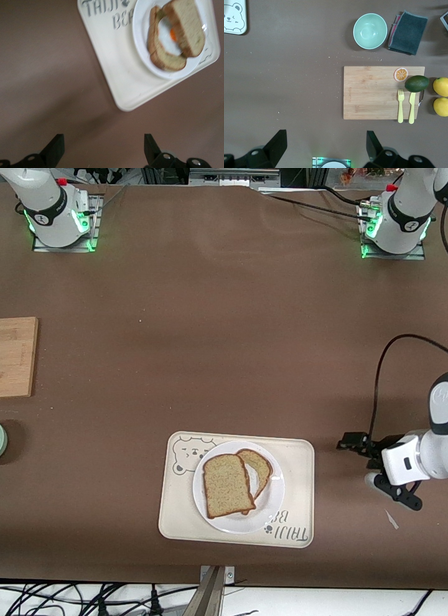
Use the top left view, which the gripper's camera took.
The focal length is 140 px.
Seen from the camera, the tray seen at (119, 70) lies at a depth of 12.1 inches.
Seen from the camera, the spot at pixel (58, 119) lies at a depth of 10.4 inches.
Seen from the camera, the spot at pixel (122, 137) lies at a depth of 12.6 inches.
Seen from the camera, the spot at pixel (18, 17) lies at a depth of 9.0 inches.
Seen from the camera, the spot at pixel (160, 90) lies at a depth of 13.9 inches.
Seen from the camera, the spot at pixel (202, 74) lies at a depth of 16.2 inches.
